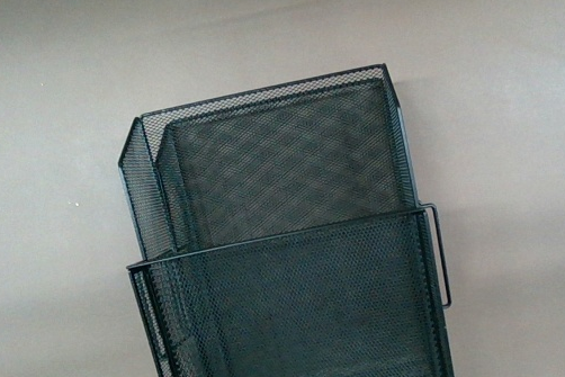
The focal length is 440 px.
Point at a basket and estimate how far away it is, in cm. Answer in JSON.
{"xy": [287, 289], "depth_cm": 50.6}
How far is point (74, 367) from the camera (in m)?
0.533
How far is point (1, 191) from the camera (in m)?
0.506
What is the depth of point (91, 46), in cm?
48.1
